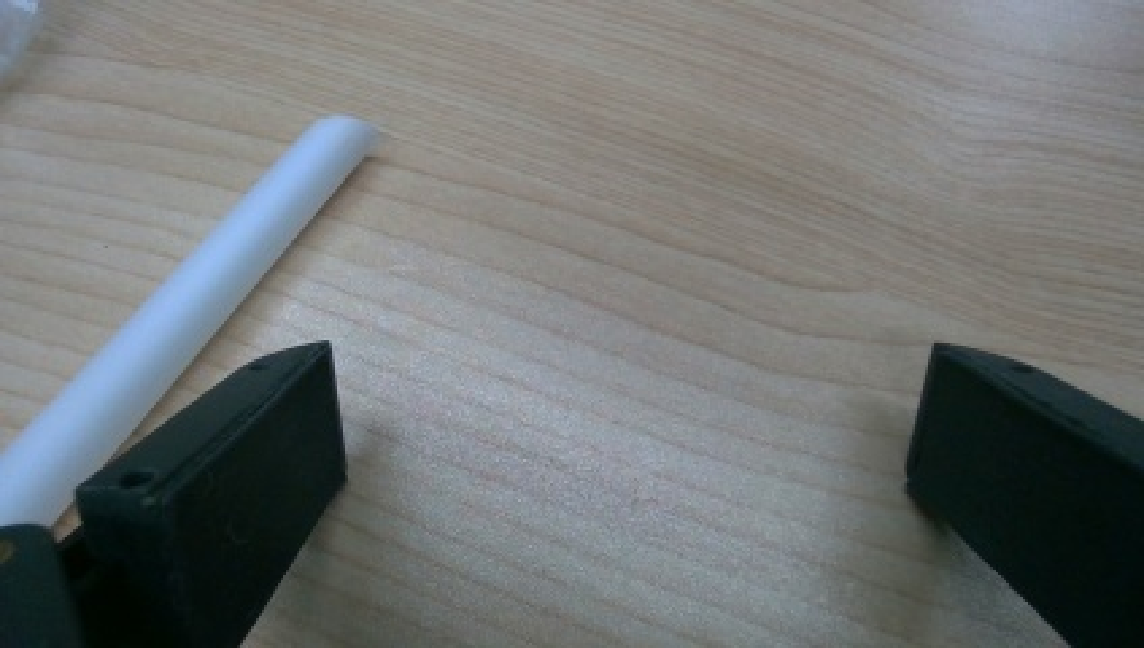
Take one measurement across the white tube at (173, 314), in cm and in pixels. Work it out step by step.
True size ≈ 1.2 cm
Edge pixels: (151, 295), (204, 341)
Size in the image = √((204 − 151)² + (341 − 295)²) = 70 px
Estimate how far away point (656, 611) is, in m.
0.088
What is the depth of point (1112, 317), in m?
0.107
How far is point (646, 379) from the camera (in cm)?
10.4
